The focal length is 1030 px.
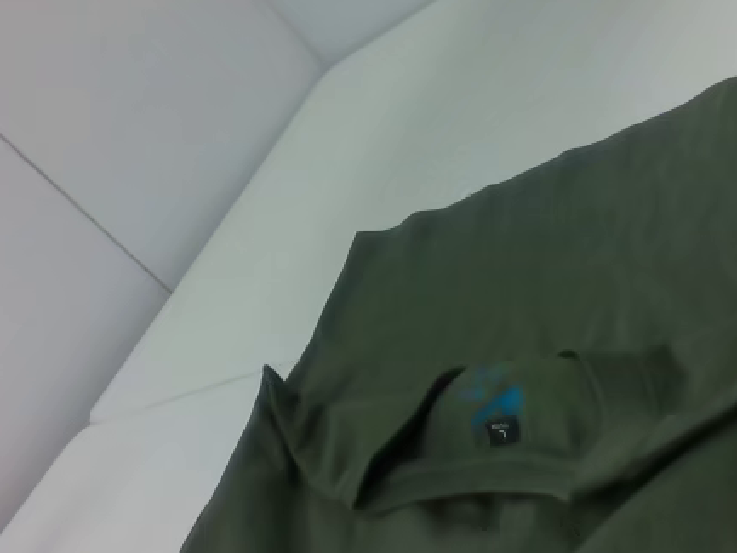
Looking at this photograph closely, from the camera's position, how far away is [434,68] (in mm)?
1064

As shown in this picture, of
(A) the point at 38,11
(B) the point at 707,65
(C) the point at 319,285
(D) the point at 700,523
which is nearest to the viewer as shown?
(D) the point at 700,523

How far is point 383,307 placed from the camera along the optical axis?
2.310 ft

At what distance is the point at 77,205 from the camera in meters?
1.138

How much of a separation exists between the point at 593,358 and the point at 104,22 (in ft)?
2.899

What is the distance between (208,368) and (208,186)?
40.7 centimetres

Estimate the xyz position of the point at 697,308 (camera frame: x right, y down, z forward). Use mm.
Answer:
(151, 15, 474)

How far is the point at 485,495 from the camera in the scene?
477 millimetres

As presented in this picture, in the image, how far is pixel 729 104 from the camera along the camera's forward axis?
591 mm

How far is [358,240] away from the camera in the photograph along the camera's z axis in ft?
2.744

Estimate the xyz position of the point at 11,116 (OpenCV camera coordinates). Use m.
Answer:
(-0.379, -0.170, 1.105)

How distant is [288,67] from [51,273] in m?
0.434

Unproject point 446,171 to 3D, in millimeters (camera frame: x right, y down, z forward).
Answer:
(64, -86, 837)

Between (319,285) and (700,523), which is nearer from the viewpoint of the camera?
(700,523)

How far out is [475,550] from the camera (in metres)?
0.455

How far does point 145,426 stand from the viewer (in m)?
0.905

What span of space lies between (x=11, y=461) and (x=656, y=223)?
73.6 cm

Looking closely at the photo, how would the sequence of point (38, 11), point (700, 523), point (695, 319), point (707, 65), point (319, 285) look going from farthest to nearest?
point (38, 11) > point (319, 285) > point (707, 65) > point (695, 319) > point (700, 523)

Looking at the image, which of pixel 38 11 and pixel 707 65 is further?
pixel 38 11

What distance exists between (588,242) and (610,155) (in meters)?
0.087

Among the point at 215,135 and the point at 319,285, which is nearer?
the point at 319,285

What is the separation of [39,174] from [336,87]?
0.385 meters

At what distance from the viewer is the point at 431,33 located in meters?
1.172
